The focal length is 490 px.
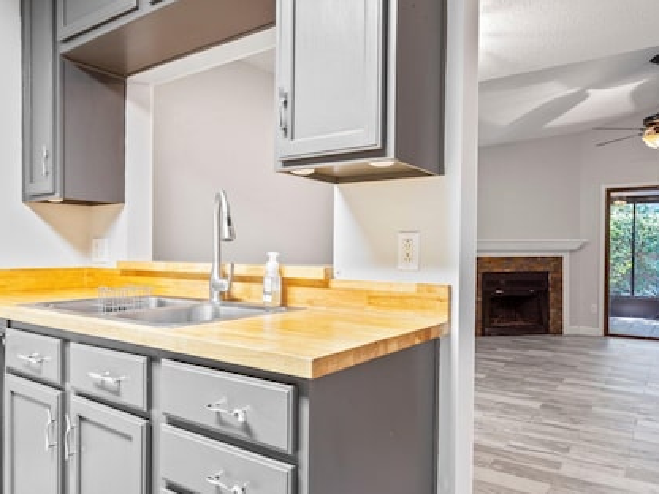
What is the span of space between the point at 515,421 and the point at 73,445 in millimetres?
2717

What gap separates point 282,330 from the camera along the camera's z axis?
1.21 meters

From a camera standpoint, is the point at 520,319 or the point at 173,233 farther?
the point at 520,319

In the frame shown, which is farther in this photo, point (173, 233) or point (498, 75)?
point (498, 75)

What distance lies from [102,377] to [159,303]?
2.62ft

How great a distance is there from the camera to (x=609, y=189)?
21.8 feet

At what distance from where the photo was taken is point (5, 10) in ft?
7.36

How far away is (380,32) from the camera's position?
3.80 feet

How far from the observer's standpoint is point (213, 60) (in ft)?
7.15

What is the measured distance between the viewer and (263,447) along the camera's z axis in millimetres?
974

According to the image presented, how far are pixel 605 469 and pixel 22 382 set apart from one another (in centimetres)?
267

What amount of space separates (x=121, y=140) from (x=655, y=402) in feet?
13.2

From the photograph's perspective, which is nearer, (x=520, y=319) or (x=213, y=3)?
(x=213, y=3)

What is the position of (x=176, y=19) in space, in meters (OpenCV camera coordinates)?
(-0.54, -0.80, 1.77)

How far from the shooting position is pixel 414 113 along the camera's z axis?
1.25 meters

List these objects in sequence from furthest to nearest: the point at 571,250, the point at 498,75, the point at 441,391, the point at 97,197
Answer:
the point at 571,250, the point at 498,75, the point at 97,197, the point at 441,391

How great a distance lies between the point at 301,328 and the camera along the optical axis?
4.08 ft

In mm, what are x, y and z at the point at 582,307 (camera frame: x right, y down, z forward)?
(3535, 856, 6805)

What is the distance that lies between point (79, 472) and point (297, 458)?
817mm

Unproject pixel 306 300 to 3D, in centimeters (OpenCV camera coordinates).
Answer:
(-8, 18, 170)

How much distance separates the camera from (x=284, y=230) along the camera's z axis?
3892 millimetres

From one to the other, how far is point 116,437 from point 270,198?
8.65ft

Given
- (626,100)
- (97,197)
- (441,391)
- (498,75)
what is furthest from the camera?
(626,100)
